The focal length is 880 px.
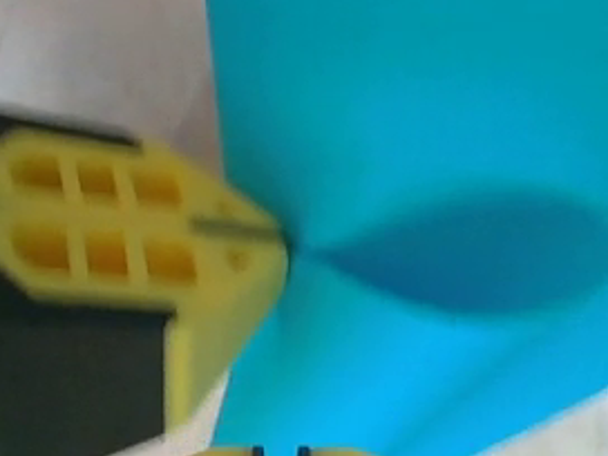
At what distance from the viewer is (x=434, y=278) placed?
16.0 cm

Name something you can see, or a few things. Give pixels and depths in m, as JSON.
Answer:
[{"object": "sheet", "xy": [479, 45], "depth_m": 0.144}]

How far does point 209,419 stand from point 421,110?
10.5 cm

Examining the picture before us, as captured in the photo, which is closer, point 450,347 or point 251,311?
point 450,347

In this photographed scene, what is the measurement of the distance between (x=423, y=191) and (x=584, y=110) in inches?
1.33

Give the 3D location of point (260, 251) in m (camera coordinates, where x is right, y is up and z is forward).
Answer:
(-0.009, -0.004, 0.175)

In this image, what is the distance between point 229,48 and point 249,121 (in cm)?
1.6

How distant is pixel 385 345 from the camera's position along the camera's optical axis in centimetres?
16.4

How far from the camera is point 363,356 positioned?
0.168 metres

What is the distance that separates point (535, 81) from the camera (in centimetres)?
14.0

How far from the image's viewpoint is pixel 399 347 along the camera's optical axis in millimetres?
161

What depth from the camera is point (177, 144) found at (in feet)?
0.665

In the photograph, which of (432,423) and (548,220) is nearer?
(548,220)

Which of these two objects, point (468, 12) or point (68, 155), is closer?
point (468, 12)

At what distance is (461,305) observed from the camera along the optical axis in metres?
0.155

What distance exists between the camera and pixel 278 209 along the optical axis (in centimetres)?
18.4

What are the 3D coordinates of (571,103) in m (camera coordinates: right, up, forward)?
(0.041, 0.019, 0.137)

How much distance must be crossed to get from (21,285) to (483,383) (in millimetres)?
80
